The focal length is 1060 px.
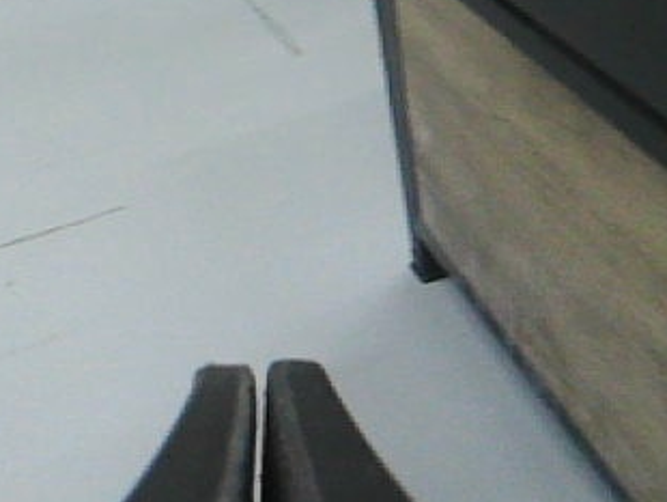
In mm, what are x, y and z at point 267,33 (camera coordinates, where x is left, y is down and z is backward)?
(140, -464, -2244)

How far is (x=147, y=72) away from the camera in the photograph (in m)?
2.190

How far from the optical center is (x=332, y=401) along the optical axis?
10.5 centimetres

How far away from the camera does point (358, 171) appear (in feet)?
5.846

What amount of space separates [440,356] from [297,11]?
1.125m

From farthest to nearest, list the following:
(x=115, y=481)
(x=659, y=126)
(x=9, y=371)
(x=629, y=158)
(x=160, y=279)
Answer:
1. (x=160, y=279)
2. (x=9, y=371)
3. (x=115, y=481)
4. (x=629, y=158)
5. (x=659, y=126)

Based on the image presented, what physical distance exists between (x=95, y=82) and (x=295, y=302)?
89.0 centimetres

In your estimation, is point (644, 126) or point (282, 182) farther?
point (282, 182)

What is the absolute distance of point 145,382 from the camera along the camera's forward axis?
146.1cm

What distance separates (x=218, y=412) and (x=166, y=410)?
133.8 centimetres

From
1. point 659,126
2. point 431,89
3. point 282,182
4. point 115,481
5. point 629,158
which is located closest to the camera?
point 659,126

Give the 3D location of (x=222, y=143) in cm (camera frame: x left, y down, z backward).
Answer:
(20.3, -19.6, -192.3)

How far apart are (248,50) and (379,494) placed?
7.070 feet

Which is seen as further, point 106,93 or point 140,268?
point 106,93

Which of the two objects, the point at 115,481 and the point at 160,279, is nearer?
the point at 115,481

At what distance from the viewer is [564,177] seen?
968mm

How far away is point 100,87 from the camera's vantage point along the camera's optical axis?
85.61 inches

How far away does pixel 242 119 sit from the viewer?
197.4cm

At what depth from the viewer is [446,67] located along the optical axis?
45.93 inches

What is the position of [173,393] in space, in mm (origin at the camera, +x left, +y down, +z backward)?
(217, 192, -1439)

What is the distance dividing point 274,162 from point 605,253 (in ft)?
3.193

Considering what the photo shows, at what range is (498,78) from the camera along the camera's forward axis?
1.035m

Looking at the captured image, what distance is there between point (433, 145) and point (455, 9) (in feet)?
0.819
